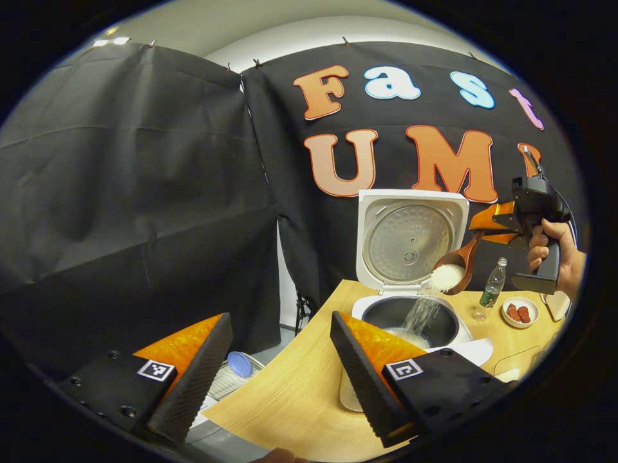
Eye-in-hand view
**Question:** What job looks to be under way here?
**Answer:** Rice is being poured from a scoop into an open cooker.

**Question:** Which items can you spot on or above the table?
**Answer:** Rice cooker, brown scoop, white grains, bottle, bowl of reddish food, grippers

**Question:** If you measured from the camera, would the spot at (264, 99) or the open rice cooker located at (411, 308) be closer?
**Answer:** the open rice cooker located at (411, 308)

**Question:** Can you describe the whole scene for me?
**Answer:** A wooden table stands in front of black curtains decorated with large colourful letters. On it are an open white rice cooker, a bottle and a bowl of reddish food, while a hand at the right holds a gripper that tips white grains from a brown scoop into the cooker. Two black and orange jaws reach in from the bottom of the view.

